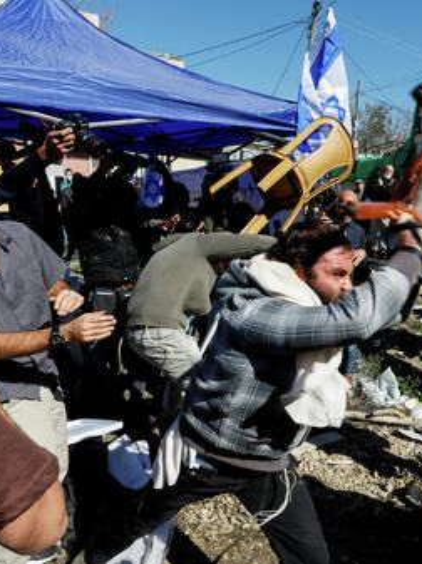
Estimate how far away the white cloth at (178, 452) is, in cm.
192.8
